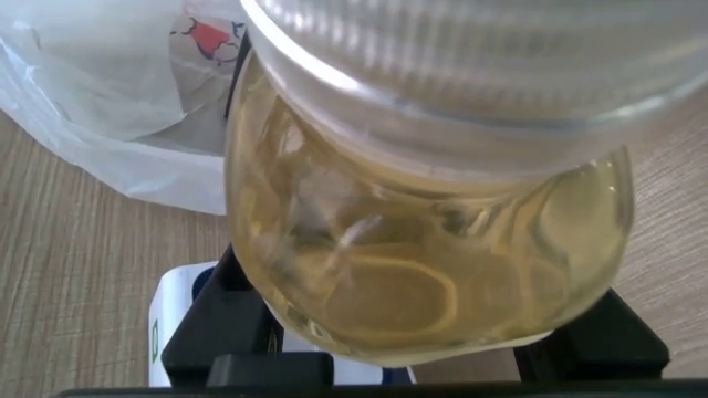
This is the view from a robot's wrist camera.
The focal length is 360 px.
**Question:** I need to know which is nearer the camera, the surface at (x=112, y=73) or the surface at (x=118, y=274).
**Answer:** the surface at (x=118, y=274)

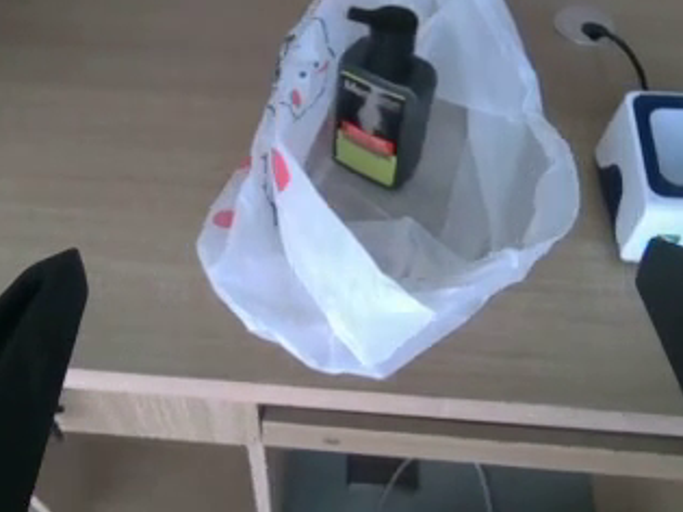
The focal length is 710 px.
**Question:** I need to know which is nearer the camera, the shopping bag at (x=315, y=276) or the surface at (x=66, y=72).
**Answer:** the shopping bag at (x=315, y=276)

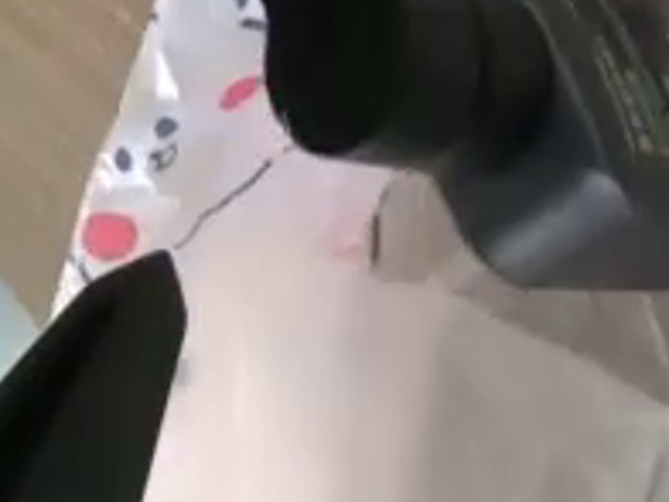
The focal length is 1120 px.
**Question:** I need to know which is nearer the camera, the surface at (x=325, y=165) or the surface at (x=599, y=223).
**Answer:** the surface at (x=599, y=223)

